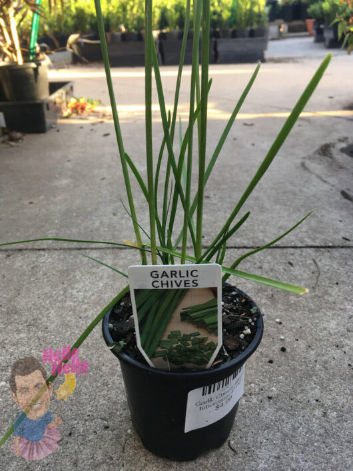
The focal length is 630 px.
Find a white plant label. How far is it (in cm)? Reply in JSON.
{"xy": [177, 313], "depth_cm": 37.9}
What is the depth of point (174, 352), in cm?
37.8
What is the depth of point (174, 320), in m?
0.380
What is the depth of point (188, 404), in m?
0.389
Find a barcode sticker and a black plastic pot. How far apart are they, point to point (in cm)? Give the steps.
Barcode sticker: at (214, 400), depth ≈ 39.4 cm
Black plastic pot: at (172, 402), depth ≈ 38.9 cm
Difference in the image plane ≈ 2.6 cm
Depth difference = 39.4 - 38.9 = 0.5 cm
Straight-line distance = √(difference in the image plane² + depth difference²) = √(2.6² + 0.5²) = 2.6 cm
